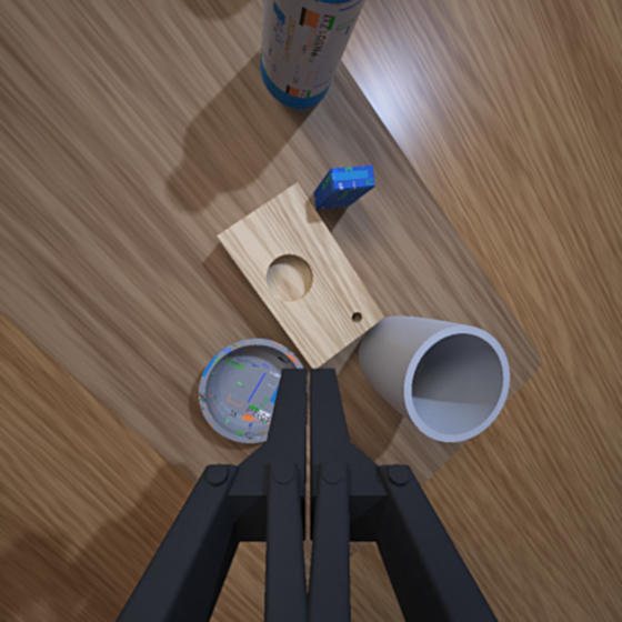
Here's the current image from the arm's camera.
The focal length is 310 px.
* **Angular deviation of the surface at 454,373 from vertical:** 2°
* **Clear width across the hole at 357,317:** 0.009 m
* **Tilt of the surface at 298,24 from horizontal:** 90°
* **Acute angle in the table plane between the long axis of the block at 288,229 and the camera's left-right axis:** 55°
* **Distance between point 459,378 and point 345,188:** 0.163 m
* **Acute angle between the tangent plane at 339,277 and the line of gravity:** 90°
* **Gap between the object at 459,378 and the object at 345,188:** 0.096 m
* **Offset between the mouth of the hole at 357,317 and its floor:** 0.016 m
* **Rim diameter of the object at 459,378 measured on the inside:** 0.065 m
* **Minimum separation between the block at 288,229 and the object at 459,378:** 0.007 m
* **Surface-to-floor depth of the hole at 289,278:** 0.010 m
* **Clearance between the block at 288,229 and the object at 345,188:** 0.009 m
